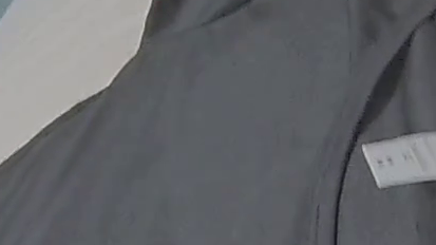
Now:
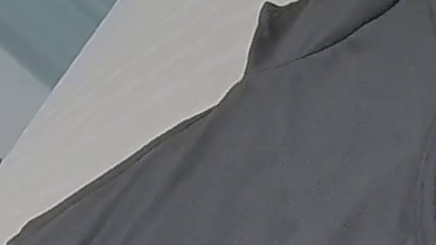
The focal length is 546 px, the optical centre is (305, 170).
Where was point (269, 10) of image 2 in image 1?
out of view
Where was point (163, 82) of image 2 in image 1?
[68, 52]
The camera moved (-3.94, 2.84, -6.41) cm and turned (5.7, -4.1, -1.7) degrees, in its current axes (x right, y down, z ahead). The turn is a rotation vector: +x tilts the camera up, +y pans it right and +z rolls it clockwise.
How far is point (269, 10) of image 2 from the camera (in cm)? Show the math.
In image 1: out of view, so can't triangulate
Estimated depth ≈ 50.3 cm
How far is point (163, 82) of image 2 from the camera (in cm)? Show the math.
In image 1: (68, 52)
Lens distortion: too large to triangulate
Estimated depth ≈ 63.9 cm
